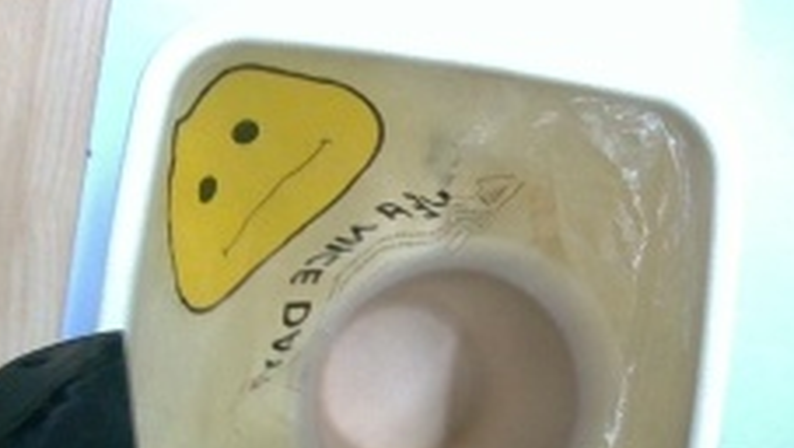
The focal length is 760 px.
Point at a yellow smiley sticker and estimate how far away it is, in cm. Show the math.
Pixel: (257, 166)
Endpoints: (172, 242), (333, 81)
Apparent size = √((333 − 172)² + (242 − 81)²) = 228 px
Actual size ≈ 6.5 cm
Depth = focal length × actual size / apparent size = 760 × 6.5 / 228 = 21.7 cm
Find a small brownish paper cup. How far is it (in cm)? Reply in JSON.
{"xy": [445, 400], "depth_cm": 32.8}
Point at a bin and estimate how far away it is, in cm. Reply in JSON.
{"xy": [697, 355], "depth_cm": 19.5}
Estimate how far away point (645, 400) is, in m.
0.21
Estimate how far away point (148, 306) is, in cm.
20.5
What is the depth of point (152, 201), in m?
0.20
